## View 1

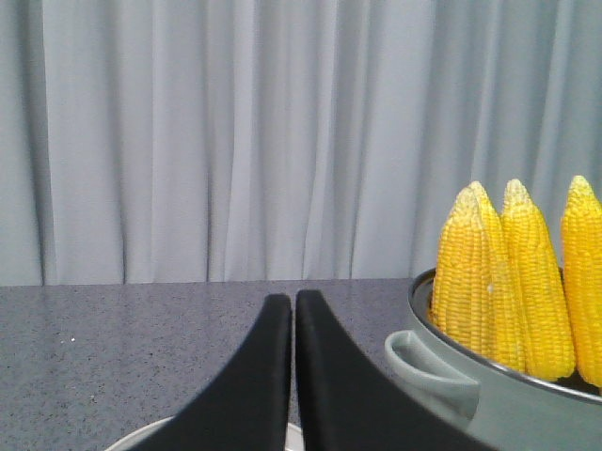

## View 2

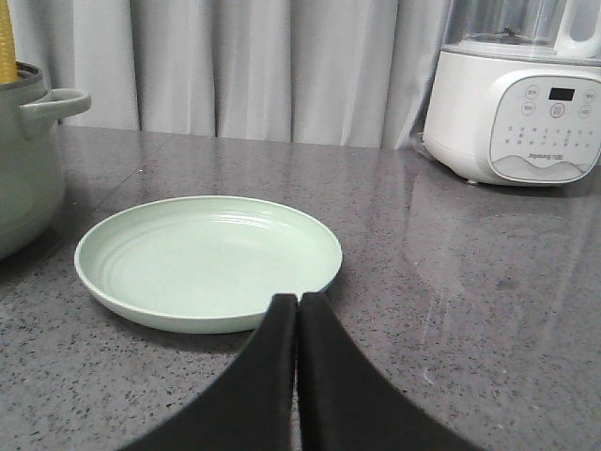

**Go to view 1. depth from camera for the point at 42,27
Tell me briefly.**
Looks like 67 cm.

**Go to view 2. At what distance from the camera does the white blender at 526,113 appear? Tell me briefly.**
Maybe 57 cm.

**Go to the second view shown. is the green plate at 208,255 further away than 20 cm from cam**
Yes

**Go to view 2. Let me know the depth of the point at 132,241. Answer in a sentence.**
I'd say 39 cm.

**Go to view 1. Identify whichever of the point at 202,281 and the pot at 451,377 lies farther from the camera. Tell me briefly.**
The point at 202,281, by depth.

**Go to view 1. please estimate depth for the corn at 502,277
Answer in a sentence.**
The corn at 502,277 sits about 41 cm away.

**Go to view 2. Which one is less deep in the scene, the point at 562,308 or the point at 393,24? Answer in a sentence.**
The point at 562,308 is nearer.

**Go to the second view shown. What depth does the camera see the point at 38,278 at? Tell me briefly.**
Roughly 35 cm from the viewpoint.

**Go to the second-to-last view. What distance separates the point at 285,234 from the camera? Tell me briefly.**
About 78 cm.

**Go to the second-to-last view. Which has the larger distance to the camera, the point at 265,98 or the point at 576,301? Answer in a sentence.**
The point at 265,98, it's more distant.

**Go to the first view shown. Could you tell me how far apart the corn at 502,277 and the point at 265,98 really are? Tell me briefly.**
Looks like 45 cm.

